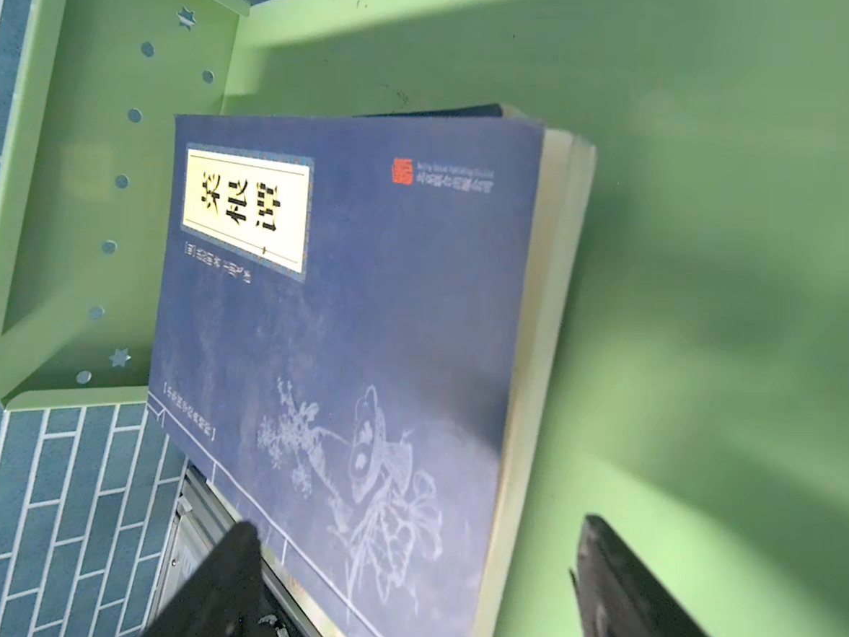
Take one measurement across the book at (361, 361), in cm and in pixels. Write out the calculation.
Actual size ~ 12.6 cm
Edge pixels: (335, 624), (387, 116)
Size in pixels = sqrt((387 - 335)**2 + (624 - 116)**2) = 511 px
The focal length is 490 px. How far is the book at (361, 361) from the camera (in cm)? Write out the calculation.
Distance from the camera = focal length * actual size / size in pixels = 490 * 12.6 / 511 = 12.1 cm
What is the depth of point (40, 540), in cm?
65.5
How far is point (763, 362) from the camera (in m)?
0.10
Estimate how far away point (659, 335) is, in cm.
11.2
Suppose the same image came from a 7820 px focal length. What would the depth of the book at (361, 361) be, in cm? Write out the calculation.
Distance from the camera = focal length * actual size / size in pixels = 7820 * 12.6 / 511 = 192.8 cm
